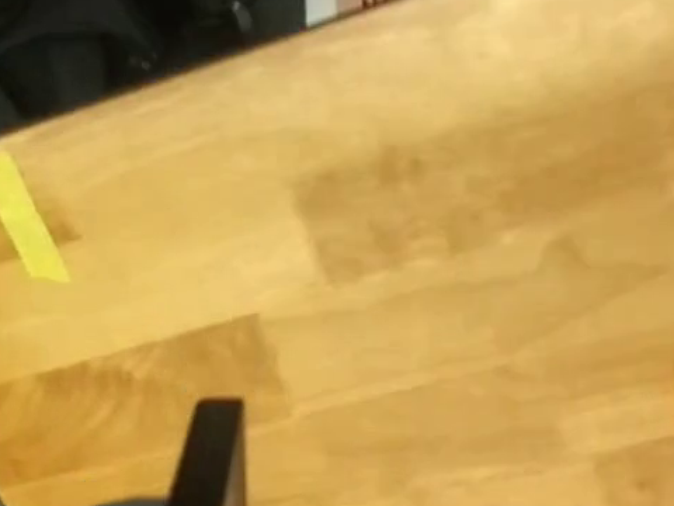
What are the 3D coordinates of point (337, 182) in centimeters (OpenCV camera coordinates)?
(0.0, -4.0, 59.0)

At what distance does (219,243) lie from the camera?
617mm

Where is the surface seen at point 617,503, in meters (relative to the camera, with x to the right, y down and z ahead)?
(0.179, 0.161, 0.652)

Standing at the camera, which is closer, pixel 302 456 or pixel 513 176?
pixel 513 176

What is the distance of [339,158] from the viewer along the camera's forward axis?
0.58m

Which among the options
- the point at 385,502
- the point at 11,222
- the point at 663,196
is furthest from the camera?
the point at 385,502

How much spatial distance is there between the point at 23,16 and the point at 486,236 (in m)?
0.81

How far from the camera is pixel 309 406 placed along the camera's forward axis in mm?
653

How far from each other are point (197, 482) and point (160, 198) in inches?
19.50

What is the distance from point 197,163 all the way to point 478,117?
0.533 feet

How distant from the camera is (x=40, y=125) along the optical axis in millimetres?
606

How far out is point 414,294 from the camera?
61.0 centimetres

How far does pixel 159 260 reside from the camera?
0.63 m

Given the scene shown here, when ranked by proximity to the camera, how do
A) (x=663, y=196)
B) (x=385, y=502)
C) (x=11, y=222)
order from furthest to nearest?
1. (x=385, y=502)
2. (x=11, y=222)
3. (x=663, y=196)

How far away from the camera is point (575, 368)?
0.62 m

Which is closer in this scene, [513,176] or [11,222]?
[513,176]

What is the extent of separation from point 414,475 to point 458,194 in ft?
0.64

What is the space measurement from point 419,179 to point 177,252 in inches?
6.07

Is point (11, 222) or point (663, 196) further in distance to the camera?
point (11, 222)

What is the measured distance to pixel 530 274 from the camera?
0.59 meters

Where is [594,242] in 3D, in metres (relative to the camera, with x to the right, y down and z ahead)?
(0.145, -0.005, 0.583)

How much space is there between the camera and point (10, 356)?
673 mm

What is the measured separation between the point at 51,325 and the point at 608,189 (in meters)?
0.35
